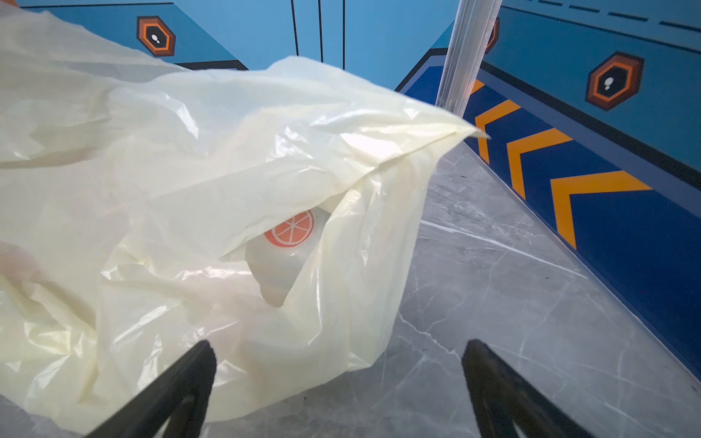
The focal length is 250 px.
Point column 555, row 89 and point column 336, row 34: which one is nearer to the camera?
It looks like point column 555, row 89 is nearer.

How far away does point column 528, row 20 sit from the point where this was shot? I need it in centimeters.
It's 30.9 centimetres away.

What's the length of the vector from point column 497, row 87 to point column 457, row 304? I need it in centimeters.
They're about 33.0 centimetres apart.

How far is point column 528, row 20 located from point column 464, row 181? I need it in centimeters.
Looks like 20.9 centimetres.

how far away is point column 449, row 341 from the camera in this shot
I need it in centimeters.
I'd say 17.7 centimetres.

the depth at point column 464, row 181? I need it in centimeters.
That's 29.9 centimetres.

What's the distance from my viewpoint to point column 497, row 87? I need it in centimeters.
It's about 36.8 centimetres away.

